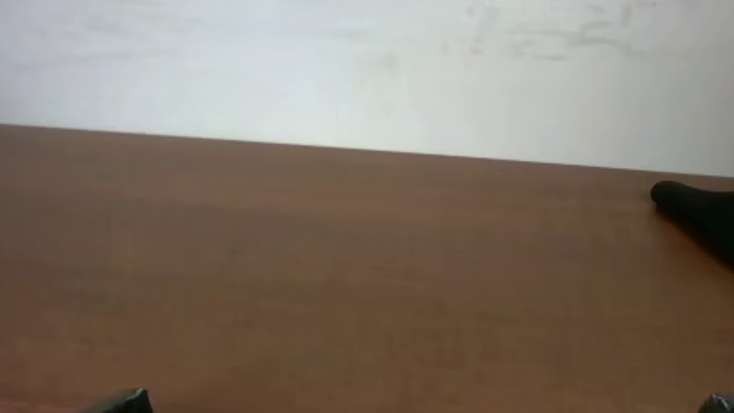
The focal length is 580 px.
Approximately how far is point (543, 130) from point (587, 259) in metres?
0.20

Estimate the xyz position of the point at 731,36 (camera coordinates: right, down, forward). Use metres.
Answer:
(0.349, -0.163, 0.516)

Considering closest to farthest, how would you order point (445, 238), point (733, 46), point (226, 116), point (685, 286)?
1. point (685, 286)
2. point (445, 238)
3. point (733, 46)
4. point (226, 116)

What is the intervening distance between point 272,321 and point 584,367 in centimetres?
19.9

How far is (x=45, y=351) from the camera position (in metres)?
0.36

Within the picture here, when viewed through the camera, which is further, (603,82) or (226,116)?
(226,116)

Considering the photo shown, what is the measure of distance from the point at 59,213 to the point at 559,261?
0.42 m

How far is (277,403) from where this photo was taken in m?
0.32

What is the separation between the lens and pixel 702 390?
1.036ft

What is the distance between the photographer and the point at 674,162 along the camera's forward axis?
1.910 feet

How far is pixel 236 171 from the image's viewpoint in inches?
22.96

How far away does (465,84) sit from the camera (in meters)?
0.58

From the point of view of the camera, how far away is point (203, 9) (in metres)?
0.60

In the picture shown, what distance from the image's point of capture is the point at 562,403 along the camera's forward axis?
0.31 m

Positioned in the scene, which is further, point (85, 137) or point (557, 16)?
point (85, 137)

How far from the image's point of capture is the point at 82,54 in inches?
25.46

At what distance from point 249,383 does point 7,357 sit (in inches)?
5.84

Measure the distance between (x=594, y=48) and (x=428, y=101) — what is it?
174 mm

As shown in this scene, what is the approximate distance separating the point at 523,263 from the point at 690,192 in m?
0.20

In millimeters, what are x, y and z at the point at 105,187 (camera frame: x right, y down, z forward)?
(-239, -18, 555)

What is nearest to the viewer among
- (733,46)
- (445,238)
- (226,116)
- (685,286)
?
(685,286)

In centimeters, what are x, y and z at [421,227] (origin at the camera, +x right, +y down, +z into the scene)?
(4.7, 1.8, 48.2)

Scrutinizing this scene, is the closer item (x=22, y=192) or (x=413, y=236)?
(x=413, y=236)
